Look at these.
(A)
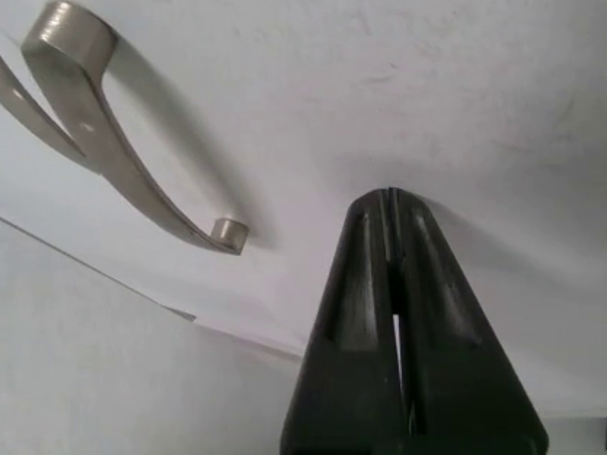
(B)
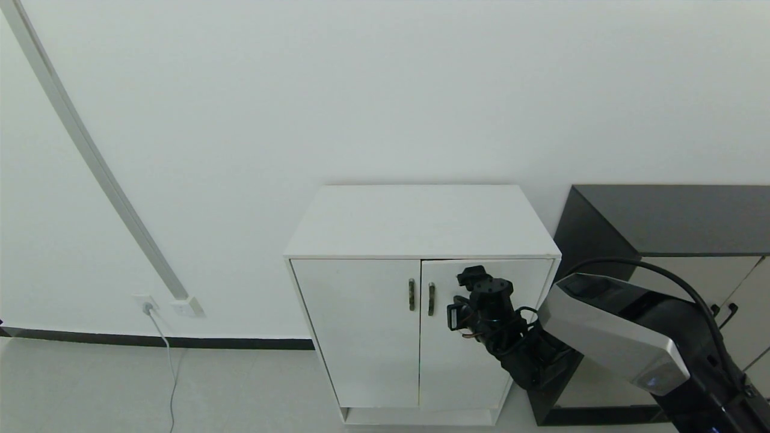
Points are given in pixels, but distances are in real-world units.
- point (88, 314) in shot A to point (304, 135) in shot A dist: 79.9 centimetres
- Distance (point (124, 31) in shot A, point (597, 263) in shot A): 16.4 centimetres
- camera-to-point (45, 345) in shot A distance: 82.7 centimetres
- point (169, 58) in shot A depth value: 13.6 centimetres
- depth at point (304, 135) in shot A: 14.5 centimetres
